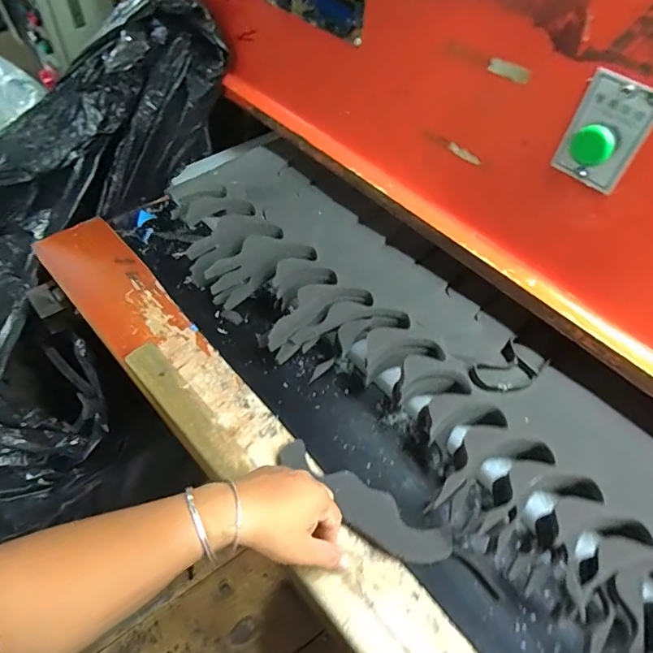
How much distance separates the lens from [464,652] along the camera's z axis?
0.443 metres

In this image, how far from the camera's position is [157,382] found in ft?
1.810

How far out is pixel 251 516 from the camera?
1.292 ft

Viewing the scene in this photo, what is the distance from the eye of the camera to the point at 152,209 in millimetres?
802

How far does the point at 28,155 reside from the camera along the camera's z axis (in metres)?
0.717

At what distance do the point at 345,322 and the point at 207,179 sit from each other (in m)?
0.335

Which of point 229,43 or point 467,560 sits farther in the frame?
point 229,43

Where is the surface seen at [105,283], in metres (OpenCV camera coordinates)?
(-0.327, -0.064, 0.697)

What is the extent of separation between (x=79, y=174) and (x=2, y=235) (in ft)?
0.583

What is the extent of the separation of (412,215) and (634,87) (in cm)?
26.5

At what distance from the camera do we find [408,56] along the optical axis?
0.538m

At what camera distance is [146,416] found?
858mm

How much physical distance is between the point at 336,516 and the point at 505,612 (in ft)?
0.670

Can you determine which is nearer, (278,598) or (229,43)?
(229,43)

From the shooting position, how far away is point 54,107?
2.357ft

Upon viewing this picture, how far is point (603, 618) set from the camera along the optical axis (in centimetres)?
43.1

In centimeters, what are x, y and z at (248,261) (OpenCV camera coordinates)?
(-10.7, -8.9, 64.8)

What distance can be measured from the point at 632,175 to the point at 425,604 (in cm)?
44.4

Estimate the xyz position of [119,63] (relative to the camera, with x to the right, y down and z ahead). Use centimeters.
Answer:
(-31.7, -40.3, 72.3)

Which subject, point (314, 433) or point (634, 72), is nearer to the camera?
point (634, 72)

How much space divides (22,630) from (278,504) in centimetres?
19.3

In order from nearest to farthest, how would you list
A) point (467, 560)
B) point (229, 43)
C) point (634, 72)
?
point (634, 72) < point (467, 560) < point (229, 43)

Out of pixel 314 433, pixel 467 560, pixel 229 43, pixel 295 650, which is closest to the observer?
pixel 467 560
